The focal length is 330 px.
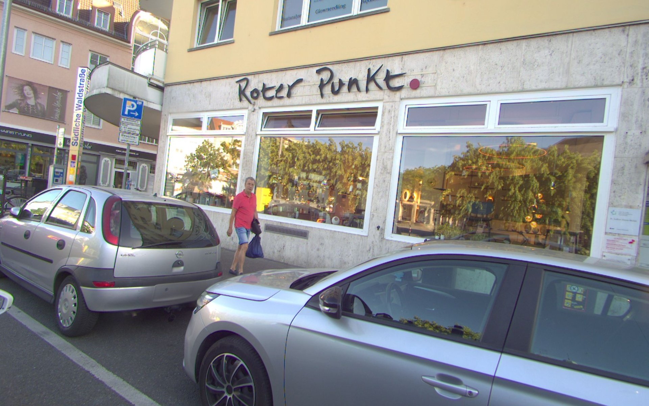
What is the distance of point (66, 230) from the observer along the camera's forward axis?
346cm

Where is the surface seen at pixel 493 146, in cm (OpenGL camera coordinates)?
(324, 122, -645)

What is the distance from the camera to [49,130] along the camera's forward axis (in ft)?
72.2

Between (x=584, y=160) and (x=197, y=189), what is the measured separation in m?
10.0

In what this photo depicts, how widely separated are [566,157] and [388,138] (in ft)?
27.4

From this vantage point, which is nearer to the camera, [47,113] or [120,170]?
[47,113]

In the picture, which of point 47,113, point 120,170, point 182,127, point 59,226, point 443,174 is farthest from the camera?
point 120,170

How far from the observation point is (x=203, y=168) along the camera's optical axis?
37.3 feet

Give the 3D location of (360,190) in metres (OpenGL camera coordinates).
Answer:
(2.86, 1.71, -27.68)

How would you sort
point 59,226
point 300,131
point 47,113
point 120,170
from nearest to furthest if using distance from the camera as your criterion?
point 59,226
point 300,131
point 47,113
point 120,170

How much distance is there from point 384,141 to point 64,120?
986 inches

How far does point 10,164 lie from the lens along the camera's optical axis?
1000 inches

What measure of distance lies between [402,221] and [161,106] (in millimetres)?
8265

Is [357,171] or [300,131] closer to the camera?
[300,131]

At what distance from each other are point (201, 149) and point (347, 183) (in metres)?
5.25

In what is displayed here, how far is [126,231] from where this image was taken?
10.6 feet

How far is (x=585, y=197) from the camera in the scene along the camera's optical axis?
7.30 m

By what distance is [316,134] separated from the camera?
7325mm

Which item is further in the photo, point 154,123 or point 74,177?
point 74,177

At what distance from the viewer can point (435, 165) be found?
1134 centimetres

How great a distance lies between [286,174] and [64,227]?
16.7 m

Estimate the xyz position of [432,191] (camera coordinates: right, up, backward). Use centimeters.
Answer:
(361, 67, -1131)

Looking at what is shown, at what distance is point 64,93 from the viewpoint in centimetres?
2233
